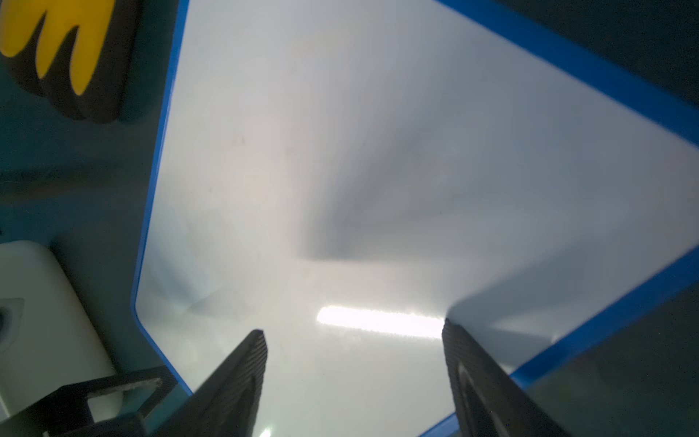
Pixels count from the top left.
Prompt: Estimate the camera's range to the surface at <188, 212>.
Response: 15.5 cm from the camera.

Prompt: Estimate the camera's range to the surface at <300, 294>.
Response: 13.1 cm from the camera.

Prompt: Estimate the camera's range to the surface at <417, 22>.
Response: 8.1 cm from the camera.

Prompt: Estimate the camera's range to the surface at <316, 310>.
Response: 12.9 cm from the camera.

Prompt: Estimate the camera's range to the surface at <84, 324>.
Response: 28.0 cm from the camera.

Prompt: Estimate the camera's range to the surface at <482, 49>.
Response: 7.5 cm from the camera.

